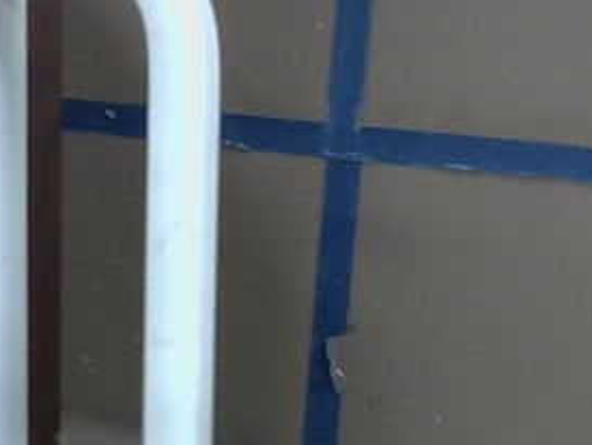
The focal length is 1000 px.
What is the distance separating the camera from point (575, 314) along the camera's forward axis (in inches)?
10.67

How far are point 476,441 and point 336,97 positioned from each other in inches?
3.96

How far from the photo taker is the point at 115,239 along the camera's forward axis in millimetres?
292

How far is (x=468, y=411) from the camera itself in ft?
0.92

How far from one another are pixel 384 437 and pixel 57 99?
16.3cm

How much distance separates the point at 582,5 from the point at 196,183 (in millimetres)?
165

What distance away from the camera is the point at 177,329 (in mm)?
128

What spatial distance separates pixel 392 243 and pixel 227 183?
0.05 meters

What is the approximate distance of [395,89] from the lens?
0.27 metres

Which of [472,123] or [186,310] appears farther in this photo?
[472,123]

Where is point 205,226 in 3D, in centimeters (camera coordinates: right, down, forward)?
(-1.2, 0.1, 12.7)

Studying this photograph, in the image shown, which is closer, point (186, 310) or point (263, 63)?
point (186, 310)

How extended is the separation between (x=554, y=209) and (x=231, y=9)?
0.10 metres

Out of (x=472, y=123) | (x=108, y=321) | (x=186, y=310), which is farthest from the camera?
(x=108, y=321)

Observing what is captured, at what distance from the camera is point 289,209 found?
0.921 feet

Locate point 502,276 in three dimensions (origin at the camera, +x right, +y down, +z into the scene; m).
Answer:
(0.054, 0.014, 0.273)

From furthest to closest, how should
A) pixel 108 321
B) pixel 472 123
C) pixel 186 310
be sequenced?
1. pixel 108 321
2. pixel 472 123
3. pixel 186 310

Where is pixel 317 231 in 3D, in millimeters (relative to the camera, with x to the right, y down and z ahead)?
(6, 2, 280)

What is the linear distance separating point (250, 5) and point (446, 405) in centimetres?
12.2

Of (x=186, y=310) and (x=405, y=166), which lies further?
(x=405, y=166)

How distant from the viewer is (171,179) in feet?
0.41

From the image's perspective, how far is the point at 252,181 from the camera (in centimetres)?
28.2

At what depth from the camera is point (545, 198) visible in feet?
0.88
